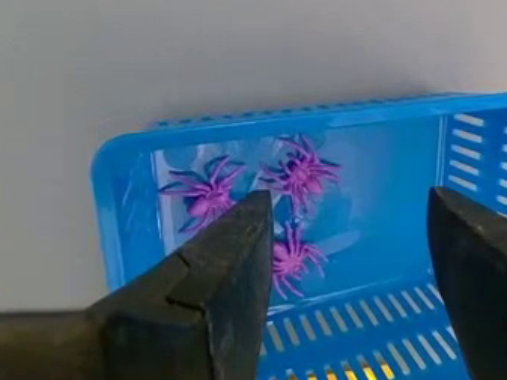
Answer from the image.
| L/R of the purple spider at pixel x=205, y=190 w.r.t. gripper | left |
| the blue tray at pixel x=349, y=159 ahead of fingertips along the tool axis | 3.4 in |
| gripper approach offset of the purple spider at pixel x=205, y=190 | 2.6 in |
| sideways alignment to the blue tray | 0.4 in right |
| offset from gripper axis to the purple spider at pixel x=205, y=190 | 1.8 in left and 1.0 in down |
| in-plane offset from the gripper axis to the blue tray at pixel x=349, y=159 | 0.4 in right and 0.9 in down |
